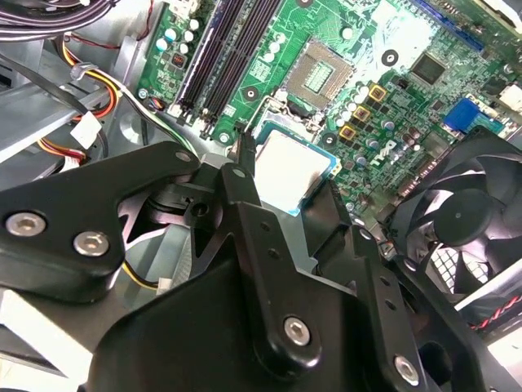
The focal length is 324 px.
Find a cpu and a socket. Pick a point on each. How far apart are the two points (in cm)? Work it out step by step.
Cpu: at (287, 163), depth ≈ 14.8 cm
Socket: at (325, 73), depth ≈ 24.1 cm
Difference across the image ≈ 8.4 cm
Depth difference = 24.1 - 14.8 = 9.3 cm
Distance = sqrt(difference across the image^2 + depth difference^2) = sqrt(8.4^2 + 9.3^2) = 12.5 cm
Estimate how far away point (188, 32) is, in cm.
22.1
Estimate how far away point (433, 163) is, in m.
0.272
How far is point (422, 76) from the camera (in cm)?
24.0
